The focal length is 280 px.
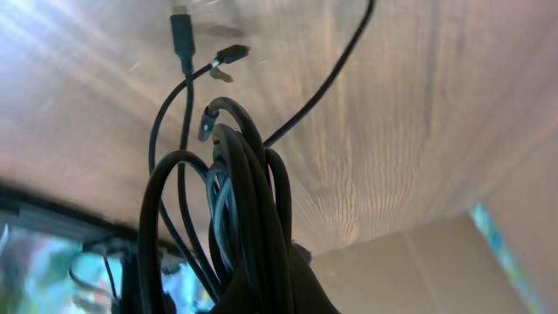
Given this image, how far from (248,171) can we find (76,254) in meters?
0.486

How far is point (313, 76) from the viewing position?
267mm

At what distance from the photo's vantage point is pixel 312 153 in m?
0.386

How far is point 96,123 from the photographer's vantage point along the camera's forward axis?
0.843ft

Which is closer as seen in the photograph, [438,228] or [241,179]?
[241,179]

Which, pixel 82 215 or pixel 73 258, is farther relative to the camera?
pixel 73 258

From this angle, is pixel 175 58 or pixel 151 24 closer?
pixel 151 24

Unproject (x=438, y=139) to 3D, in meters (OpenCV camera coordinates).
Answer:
(0.243, -0.027, 0.432)

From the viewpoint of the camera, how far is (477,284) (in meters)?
0.807

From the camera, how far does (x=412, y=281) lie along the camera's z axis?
85.3 centimetres

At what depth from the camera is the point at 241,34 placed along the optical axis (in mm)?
215

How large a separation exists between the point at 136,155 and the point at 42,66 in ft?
0.410

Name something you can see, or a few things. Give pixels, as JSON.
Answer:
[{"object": "cords", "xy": [235, 201]}]

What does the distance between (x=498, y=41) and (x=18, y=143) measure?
0.470m

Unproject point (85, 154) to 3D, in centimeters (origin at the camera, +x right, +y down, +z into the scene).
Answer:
(-20.0, -0.3, 29.0)

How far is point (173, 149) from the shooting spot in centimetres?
31.3

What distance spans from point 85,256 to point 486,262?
3.296 ft

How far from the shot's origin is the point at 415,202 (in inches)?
26.74
